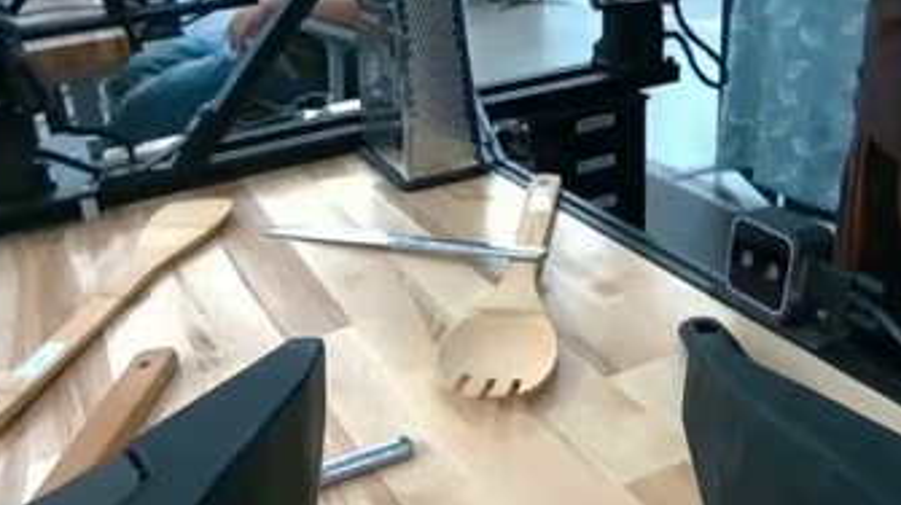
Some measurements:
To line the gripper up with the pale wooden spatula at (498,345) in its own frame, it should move 0.8 inches right and 5.8 inches down.
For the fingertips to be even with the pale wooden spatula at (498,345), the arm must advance 12.3 inches.
